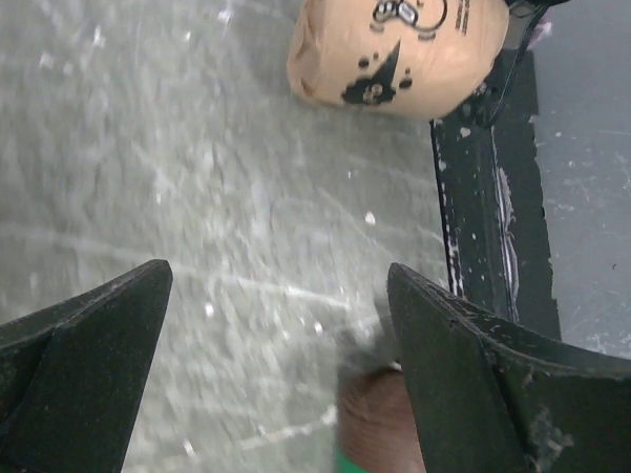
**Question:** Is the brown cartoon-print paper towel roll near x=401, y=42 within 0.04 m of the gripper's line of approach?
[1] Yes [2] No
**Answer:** [2]

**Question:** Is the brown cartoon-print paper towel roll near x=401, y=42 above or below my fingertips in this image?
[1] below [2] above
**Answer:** [2]

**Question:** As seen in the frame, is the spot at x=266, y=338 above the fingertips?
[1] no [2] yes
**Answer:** [1]

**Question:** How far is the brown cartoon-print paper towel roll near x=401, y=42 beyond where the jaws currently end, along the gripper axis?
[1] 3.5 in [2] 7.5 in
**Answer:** [2]

